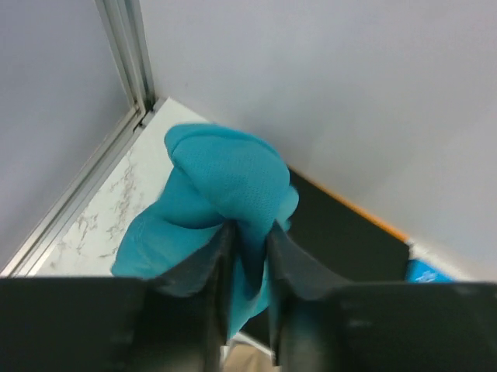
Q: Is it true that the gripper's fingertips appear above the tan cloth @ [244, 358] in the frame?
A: Yes.
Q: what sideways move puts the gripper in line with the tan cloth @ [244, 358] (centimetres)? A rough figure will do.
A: Left: 1 cm.
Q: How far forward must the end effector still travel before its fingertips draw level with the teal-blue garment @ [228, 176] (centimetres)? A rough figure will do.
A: Approximately 1 cm.
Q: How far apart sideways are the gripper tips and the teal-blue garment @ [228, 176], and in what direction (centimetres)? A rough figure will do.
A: Left: 1 cm.
